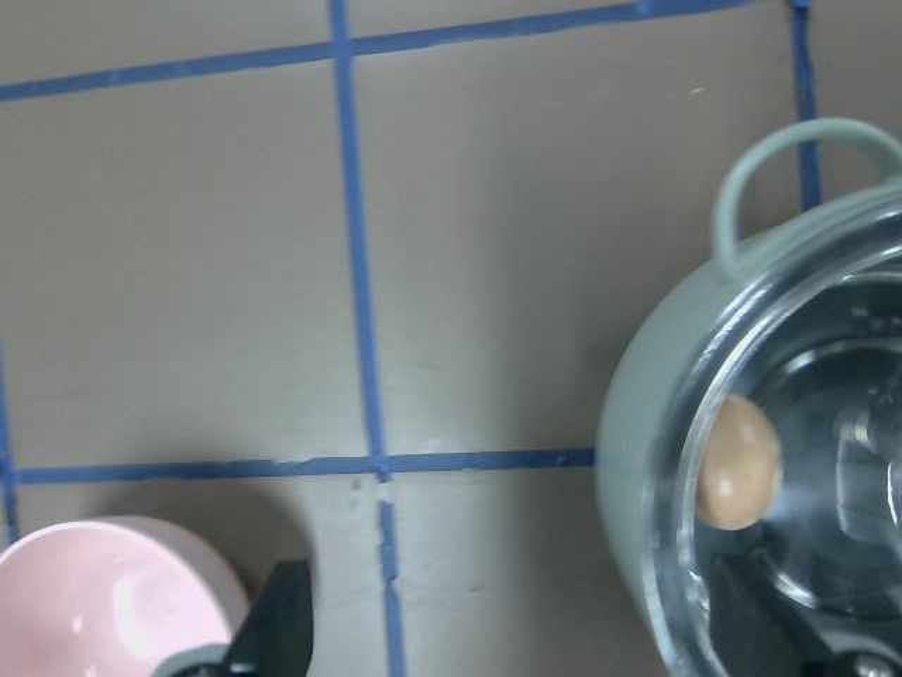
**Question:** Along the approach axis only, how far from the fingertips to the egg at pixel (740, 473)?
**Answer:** 5.3 in

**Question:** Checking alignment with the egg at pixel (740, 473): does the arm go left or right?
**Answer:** right

